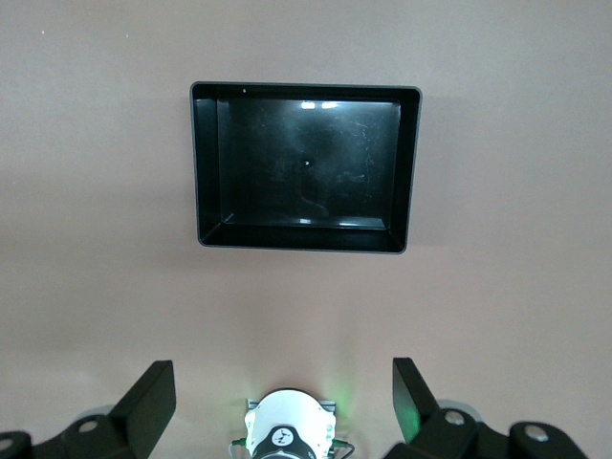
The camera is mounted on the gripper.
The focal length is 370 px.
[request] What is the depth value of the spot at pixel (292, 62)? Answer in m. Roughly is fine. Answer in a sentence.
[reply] The estimated depth of the spot at pixel (292, 62) from the camera is 0.59 meters.
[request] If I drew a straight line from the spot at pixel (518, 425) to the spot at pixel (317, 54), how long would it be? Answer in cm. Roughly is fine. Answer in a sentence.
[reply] The actual distance between the spot at pixel (518, 425) and the spot at pixel (317, 54) is close to 59 centimeters.
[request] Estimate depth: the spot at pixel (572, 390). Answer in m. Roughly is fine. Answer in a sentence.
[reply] The spot at pixel (572, 390) sits 0.72 meters from the camera.
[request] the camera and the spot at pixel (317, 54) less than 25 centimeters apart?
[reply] No
